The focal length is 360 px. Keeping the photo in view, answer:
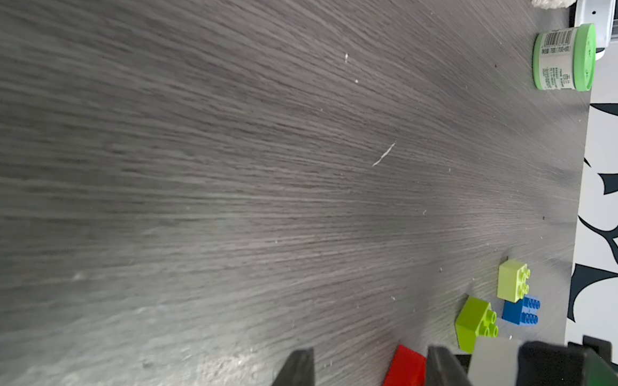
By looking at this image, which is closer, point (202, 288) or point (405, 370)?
point (202, 288)

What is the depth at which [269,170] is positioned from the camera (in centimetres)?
15.1

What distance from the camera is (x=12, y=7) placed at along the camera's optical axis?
96 mm

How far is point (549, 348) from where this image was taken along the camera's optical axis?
126 mm

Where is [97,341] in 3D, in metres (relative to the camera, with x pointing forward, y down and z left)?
(0.119, 0.040, 0.060)

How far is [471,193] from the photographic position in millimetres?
286

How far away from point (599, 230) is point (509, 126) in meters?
0.532

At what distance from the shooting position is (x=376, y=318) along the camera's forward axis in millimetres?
214

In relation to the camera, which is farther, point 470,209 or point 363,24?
point 470,209

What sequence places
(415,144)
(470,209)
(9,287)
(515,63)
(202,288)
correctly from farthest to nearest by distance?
1. (515,63)
2. (470,209)
3. (415,144)
4. (202,288)
5. (9,287)

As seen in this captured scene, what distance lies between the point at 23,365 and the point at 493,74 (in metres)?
0.330

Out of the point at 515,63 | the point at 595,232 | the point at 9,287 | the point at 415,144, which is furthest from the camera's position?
the point at 595,232

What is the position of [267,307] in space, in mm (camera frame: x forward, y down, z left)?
(159, 45, 16)

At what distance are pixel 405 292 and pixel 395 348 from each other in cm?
3.4

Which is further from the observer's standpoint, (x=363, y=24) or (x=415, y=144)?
(x=415, y=144)

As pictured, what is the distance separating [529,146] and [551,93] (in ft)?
0.369

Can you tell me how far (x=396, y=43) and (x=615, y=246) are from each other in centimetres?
74.5

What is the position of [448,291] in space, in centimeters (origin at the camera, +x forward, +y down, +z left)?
(27.6, 7.3, -11.3)

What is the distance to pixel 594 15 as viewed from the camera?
0.435 metres

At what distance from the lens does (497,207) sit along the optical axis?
1.090 ft

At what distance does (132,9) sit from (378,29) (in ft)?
0.389

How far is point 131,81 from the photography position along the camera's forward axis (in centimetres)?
11.4

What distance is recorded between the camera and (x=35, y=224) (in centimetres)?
10.6
